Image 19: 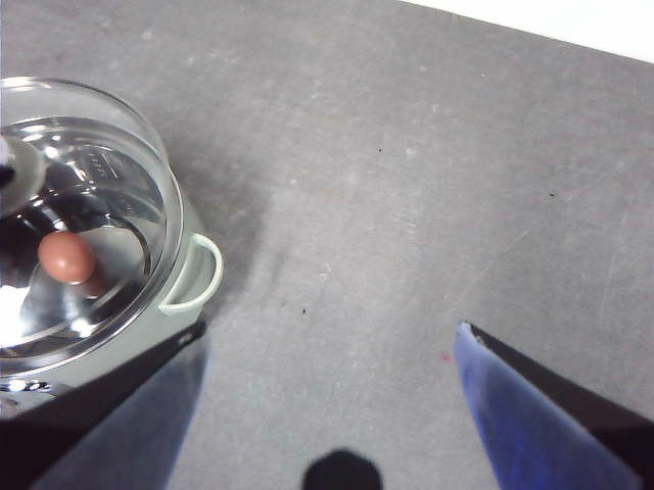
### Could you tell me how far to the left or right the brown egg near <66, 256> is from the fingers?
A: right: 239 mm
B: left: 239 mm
B: left: 239 mm

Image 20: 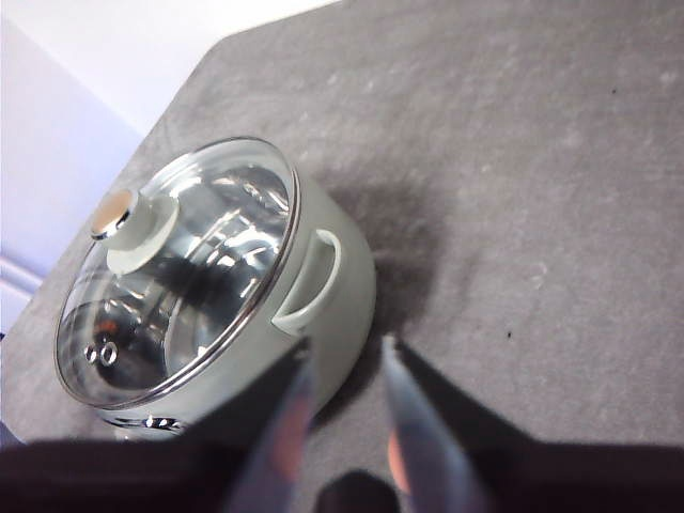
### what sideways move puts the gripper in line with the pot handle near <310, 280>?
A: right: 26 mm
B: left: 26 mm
B: left: 26 mm

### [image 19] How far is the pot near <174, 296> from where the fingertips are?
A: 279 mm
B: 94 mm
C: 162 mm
A: 279 mm

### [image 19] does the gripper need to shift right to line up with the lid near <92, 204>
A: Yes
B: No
B: No

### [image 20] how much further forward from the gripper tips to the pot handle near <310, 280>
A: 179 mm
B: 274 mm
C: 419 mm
A: 179 mm

